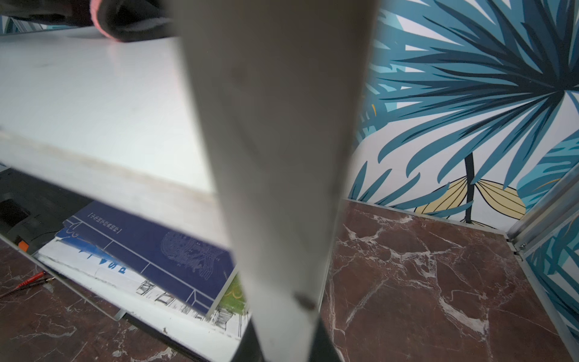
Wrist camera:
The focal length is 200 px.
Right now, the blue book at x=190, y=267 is 11.3 cm from the gripper tips.
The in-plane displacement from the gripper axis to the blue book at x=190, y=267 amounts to 8.1 cm to the left and 5.2 cm down.
